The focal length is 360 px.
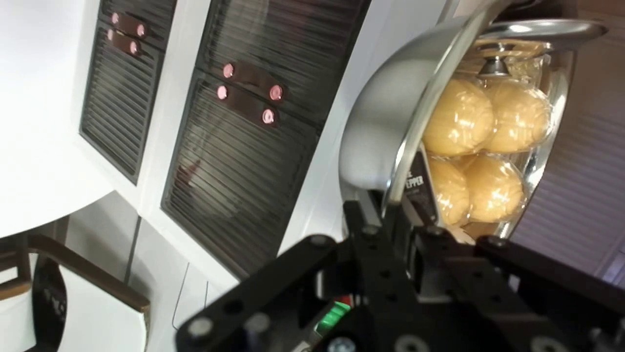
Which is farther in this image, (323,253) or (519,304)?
(323,253)

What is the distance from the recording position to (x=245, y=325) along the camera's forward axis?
8.4cm

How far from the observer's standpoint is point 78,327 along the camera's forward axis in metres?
1.213

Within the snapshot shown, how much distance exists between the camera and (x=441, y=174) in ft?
0.651

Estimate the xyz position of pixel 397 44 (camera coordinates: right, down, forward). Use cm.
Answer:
(6.7, -10.5, 28.3)

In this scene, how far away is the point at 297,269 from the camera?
0.105 m

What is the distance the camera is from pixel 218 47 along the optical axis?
0.407 m

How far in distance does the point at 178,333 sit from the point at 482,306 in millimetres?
71

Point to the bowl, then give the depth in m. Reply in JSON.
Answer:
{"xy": [381, 117], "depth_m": 0.161}

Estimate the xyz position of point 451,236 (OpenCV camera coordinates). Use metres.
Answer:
(0.049, 0.021, 0.127)

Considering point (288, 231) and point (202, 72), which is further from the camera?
point (202, 72)

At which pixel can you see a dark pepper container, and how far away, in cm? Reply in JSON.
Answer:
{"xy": [419, 186], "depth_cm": 17.8}

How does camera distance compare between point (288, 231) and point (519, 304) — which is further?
point (288, 231)

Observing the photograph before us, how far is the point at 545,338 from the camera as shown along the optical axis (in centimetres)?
7.4

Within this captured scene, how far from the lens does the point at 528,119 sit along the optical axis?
0.197m

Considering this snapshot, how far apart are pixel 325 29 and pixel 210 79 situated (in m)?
0.161

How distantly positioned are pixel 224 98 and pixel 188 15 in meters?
0.121

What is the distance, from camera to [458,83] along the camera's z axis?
0.625 feet

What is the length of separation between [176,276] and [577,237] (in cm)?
98.4
